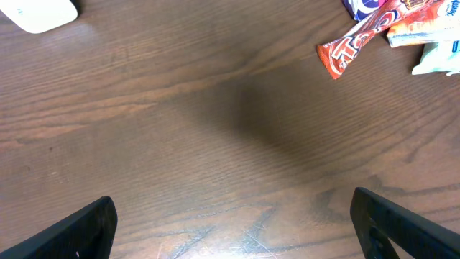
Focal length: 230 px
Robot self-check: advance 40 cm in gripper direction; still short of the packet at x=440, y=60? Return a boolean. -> False
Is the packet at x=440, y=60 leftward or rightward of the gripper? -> Right.
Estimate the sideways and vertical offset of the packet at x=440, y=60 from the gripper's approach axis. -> Right: 27.0 cm; up: 2.7 cm.
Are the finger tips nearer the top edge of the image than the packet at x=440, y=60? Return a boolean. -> False.
